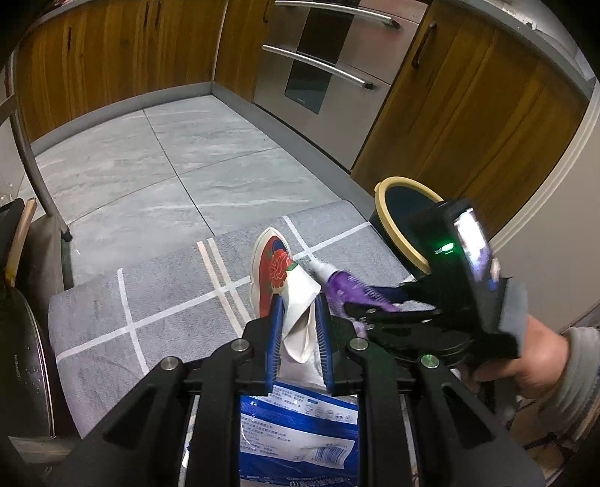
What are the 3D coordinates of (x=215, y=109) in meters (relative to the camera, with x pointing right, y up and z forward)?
(-0.425, 0.714, 1.001)

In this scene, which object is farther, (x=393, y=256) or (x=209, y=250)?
(x=393, y=256)

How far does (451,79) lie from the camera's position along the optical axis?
1.071ft

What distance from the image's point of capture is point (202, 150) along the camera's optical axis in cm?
76.2

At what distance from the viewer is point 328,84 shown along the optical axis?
0.580 m

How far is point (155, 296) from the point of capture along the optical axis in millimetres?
220

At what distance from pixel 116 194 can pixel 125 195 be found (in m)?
0.042

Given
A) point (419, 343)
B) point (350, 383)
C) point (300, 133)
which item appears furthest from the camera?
point (300, 133)

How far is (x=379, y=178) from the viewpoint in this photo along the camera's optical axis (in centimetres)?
61.5

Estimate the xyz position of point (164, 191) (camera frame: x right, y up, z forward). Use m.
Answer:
(-0.400, 0.165, 0.602)

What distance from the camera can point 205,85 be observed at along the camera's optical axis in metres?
1.045

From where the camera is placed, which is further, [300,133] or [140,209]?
[300,133]

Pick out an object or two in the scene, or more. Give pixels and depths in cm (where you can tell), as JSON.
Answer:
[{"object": "crumpled paper cup", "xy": [282, 285]}, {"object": "grey rug", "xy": [150, 296], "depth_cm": 21.8}, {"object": "blue wipes packet", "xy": [296, 435], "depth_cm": 14.0}, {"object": "wooden cabinets", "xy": [469, 124], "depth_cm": 35.3}, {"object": "bin", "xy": [403, 221]}, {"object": "purple spray bottle", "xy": [345, 289], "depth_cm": 24.1}]

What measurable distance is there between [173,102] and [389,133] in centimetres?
118.7

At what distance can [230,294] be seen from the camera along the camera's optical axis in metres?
0.250

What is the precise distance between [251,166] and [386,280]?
0.628 m

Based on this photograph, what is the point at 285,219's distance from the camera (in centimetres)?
33.5

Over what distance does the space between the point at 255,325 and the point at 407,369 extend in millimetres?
65
